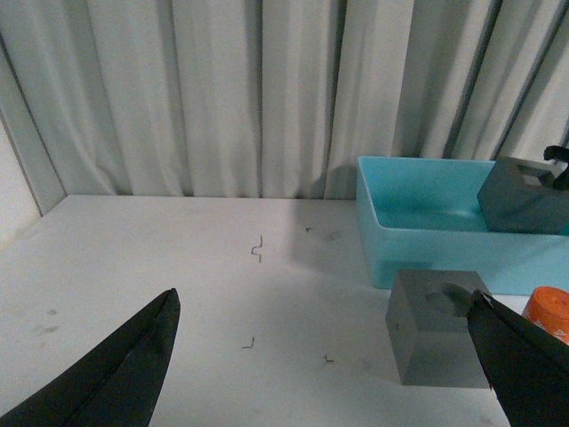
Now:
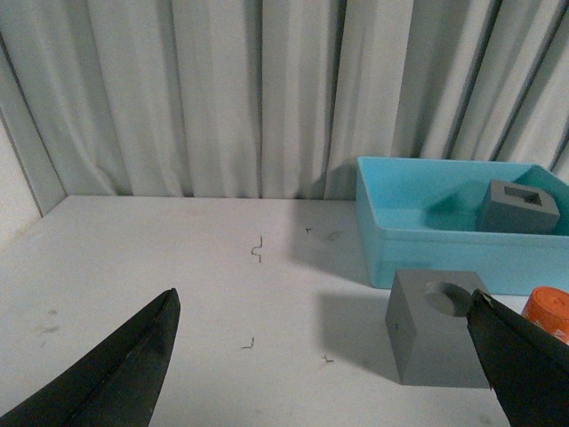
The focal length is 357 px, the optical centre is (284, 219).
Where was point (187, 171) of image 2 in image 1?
[187, 170]
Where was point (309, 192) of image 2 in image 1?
[310, 192]
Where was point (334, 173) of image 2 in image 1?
[335, 173]
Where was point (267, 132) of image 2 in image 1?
[267, 132]
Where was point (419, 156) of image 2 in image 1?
[419, 155]
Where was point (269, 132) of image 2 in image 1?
[269, 132]
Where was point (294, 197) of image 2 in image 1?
[294, 196]
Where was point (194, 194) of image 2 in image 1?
[194, 193]
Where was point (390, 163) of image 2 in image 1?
[391, 163]
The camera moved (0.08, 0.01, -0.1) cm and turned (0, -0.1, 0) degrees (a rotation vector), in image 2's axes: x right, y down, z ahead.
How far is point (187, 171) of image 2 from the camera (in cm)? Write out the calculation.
Same point in image 1: (187, 170)
Lens distortion: small
With the camera's turn undone = (187, 170) rotated by (0, 0.1, 0) degrees = (188, 170)
Disparity in x = 188 - 187 = 1 px, too small to triangulate
Depth: about 67.2 cm
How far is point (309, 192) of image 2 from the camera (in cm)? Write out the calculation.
Same point in image 1: (310, 192)
Lens distortion: small
With the camera's turn undone = (310, 192) rotated by (0, 0.1, 0) degrees = (311, 192)
Disparity in x = 311 - 309 = 2 px, too small to triangulate
Depth: about 69.1 cm
